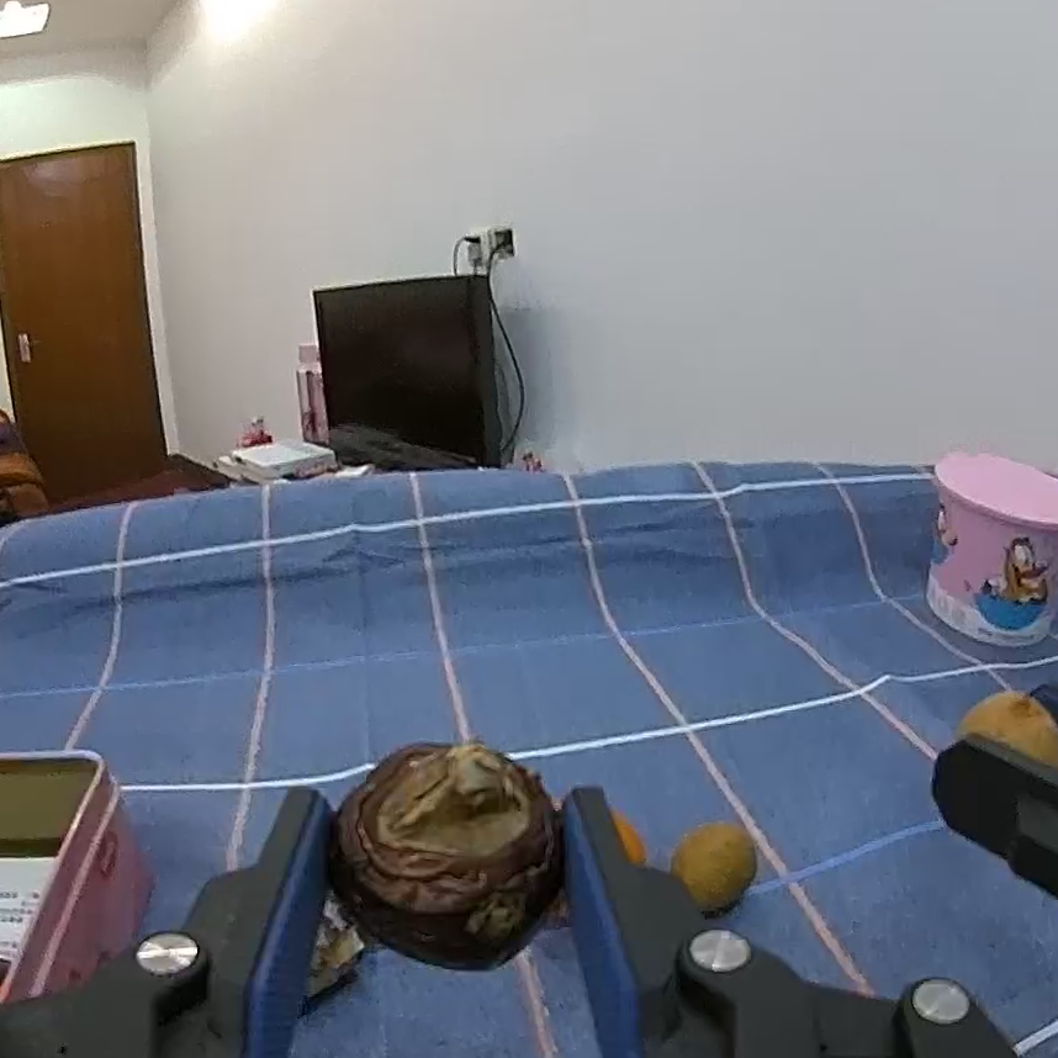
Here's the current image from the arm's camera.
Operator: Does the pink tin at x=1009, y=524 have to shift right or left so it's in the horizontal middle of the photo? Answer in JSON.
Robot: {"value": "left"}
Operator: Given a 20 mm finger opening, is the dark brown wrinkled fruit at x=448, y=846 too wide? Answer in JSON.
Robot: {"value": true}
Operator: Which horizontal direction in the frame leads the small yellow-brown fruit at x=1009, y=719 to the dark brown wrinkled fruit at x=448, y=846? Answer in JSON.
Robot: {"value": "left"}
Operator: In image coordinates, must the pink tin at x=1009, y=524 move up or down to reach the dark brown wrinkled fruit at x=448, y=846? Answer in JSON.
Robot: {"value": "down"}
Operator: In comparison to the small yellow-brown fruit at x=1009, y=719, how is the pink tin at x=1009, y=524 placed relative to the camera: farther or closer? Answer in JSON.
Robot: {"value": "farther"}
Operator: Okay, so there's the dark brown wrinkled fruit at x=448, y=846. Is the pink tin at x=1009, y=524 farther from the camera than that, or closer? Answer in JSON.
Robot: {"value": "farther"}
Operator: In the frame, which way do you look from the pink tin at x=1009, y=524 to find the small yellow-brown fruit at x=1009, y=719: down or up? Answer in JSON.
Robot: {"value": "down"}
